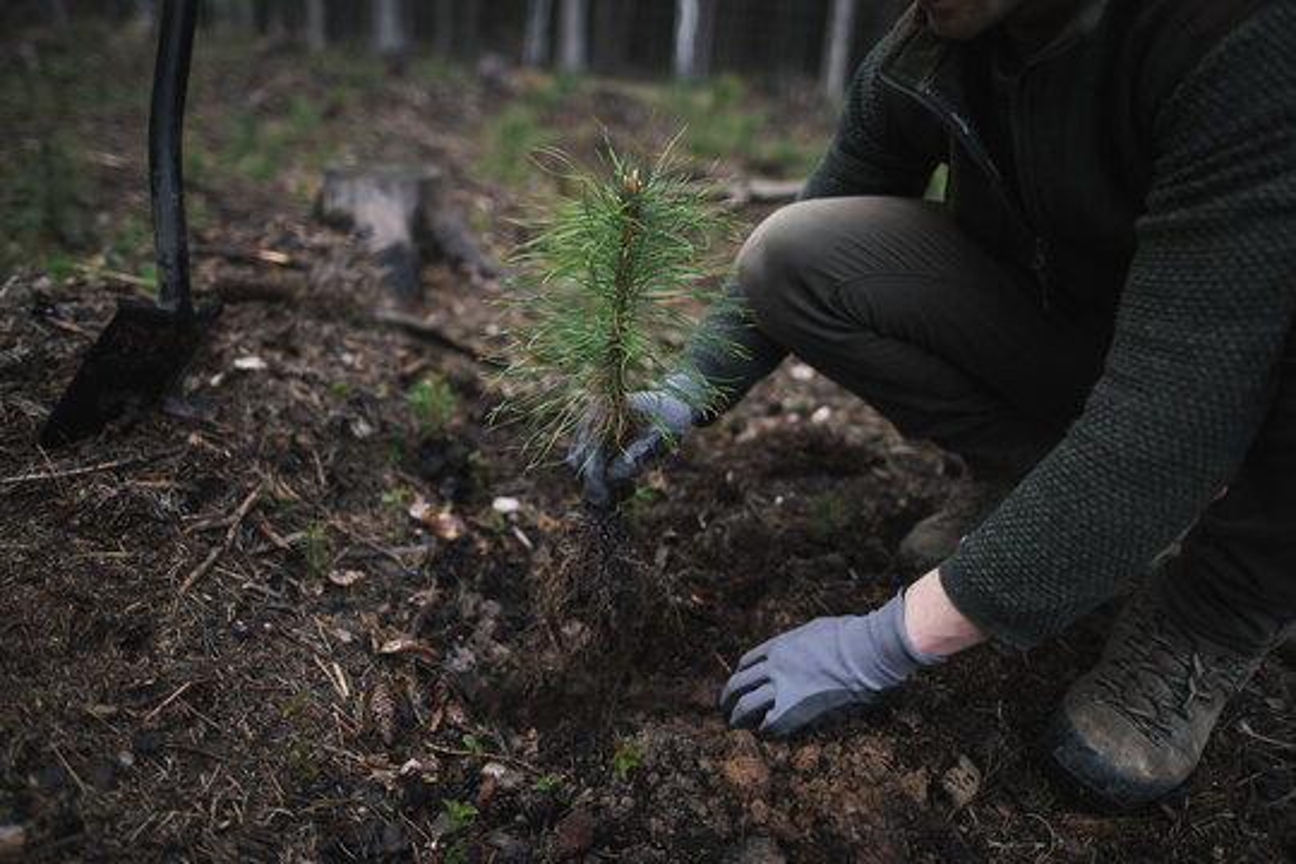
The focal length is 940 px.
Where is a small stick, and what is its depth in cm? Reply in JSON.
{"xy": [481, 754], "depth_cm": 90.7}
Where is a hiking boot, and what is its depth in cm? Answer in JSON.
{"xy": [1143, 709], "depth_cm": 92.9}
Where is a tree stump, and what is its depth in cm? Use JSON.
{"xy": [399, 219], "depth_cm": 172.9}
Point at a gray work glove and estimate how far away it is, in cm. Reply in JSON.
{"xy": [822, 670], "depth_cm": 89.0}
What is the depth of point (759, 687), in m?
0.924
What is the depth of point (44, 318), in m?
1.166
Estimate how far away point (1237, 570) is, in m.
0.898
